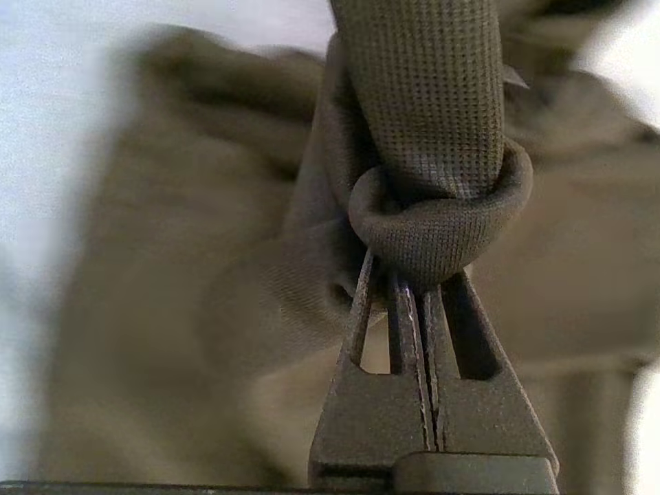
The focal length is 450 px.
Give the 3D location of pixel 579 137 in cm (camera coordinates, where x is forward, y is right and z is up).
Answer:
(35.1, 20.6, 9.1)

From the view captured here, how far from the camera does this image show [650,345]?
1.159 ft

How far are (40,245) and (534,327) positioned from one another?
13.64 inches

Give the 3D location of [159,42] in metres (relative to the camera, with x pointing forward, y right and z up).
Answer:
(0.273, -0.099, 0.120)

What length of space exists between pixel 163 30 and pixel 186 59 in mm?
19

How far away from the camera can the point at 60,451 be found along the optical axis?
0.873ft

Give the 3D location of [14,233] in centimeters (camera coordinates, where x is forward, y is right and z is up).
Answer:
(26.2, -17.3, 0.8)

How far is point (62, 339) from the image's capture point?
0.886ft

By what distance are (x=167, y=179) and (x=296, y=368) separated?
13.9 centimetres

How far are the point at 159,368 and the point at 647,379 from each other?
399mm

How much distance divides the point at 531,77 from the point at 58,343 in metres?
0.371

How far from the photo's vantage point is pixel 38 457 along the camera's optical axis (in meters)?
0.266

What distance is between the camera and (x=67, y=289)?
0.883ft

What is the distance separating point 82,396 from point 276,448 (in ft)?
0.384

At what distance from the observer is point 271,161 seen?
294 mm

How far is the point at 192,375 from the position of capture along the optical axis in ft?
0.903

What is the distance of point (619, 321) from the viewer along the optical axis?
1.170ft

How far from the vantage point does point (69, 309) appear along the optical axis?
27.0 centimetres
